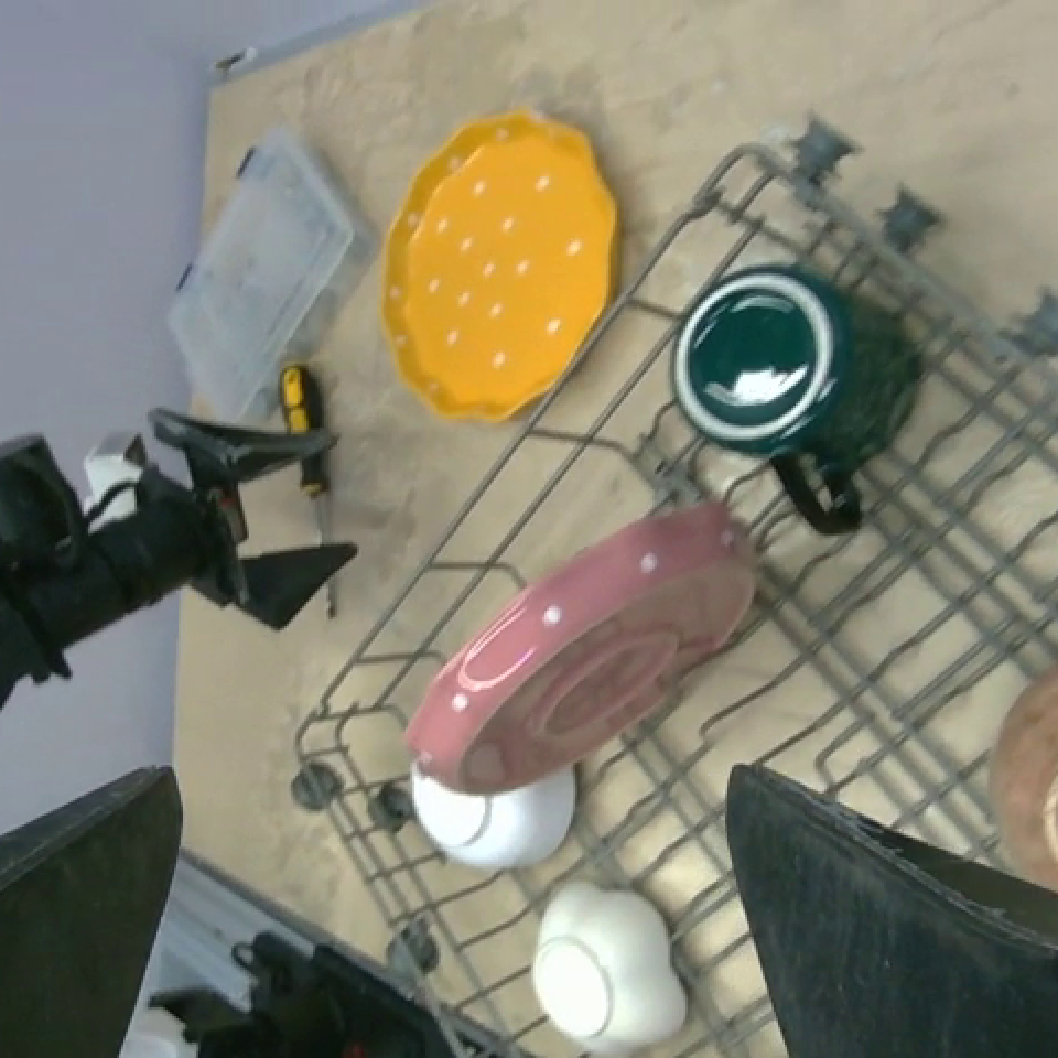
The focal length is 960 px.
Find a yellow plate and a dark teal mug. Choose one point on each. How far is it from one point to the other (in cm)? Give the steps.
Yellow plate: at (499, 247), depth ≈ 61.9 cm
Dark teal mug: at (796, 369), depth ≈ 39.4 cm
Offset across the image ≈ 16.4 cm
Depth offset = 61.9 - 39.4 = 22.5 cm
Total distance = √(offset across the image² + depth offset²) = √(16.4² + 22.5²) = 27.8 cm
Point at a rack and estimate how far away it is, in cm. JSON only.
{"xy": [1043, 541], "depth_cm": 41.6}
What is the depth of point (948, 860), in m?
0.098
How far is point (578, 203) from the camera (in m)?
0.576
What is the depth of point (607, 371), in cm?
57.2
